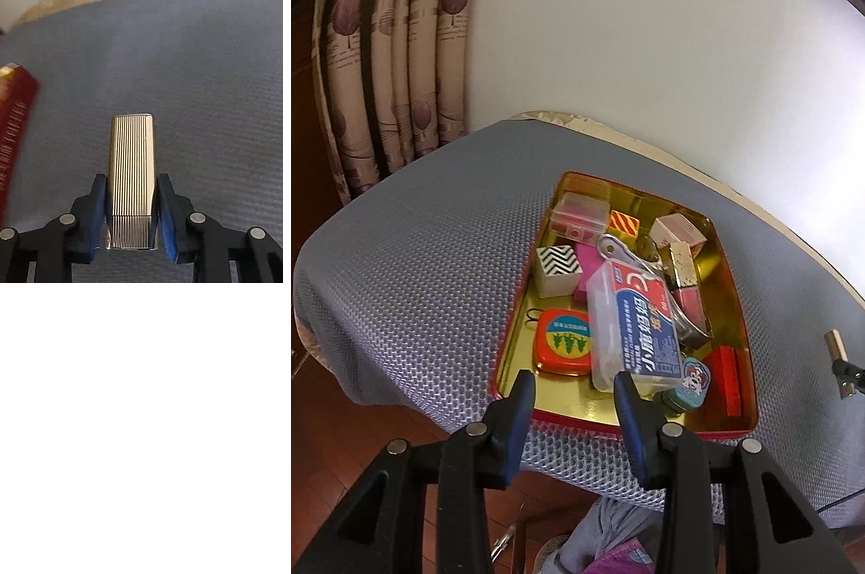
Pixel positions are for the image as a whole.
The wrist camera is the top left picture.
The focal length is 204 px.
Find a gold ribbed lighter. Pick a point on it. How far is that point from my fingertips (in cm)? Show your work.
Where the fingertips would meet: pixel (132, 183), depth ≈ 12.9 cm
Gold ribbed lighter: pixel (132, 161), depth ≈ 11.0 cm
Forward = object depth − fingertip depth = 11.0 − 12.9 = -1.9 cm
Right of the fingertips ≈ 0.0 cm
Down from the fingertips ≈ -1.8 cm
Straight-line distance = √(forward² + right² + down²) = √((-1.9)² + 0.0² + (-1.8)²) = 2.6 cm
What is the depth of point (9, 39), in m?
0.51
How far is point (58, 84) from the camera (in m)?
0.28
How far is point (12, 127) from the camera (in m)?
0.24
